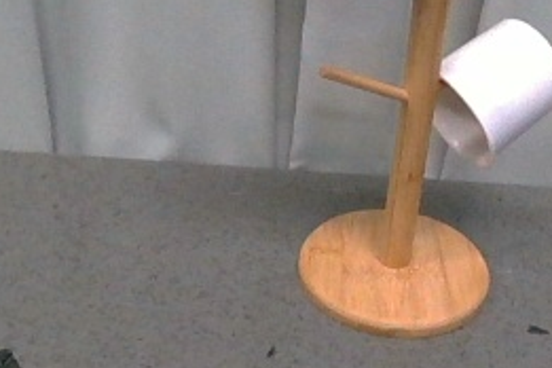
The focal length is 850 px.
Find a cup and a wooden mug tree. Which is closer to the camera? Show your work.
Cup: pixel (502, 79), depth: about 50.1 cm
Wooden mug tree: pixel (385, 269), depth: about 57.6 cm
Compare the depths: 50.1 < 57.6
Answer: cup
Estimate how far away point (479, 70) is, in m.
0.502
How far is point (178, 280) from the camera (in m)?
0.572
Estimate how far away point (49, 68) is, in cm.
67.8
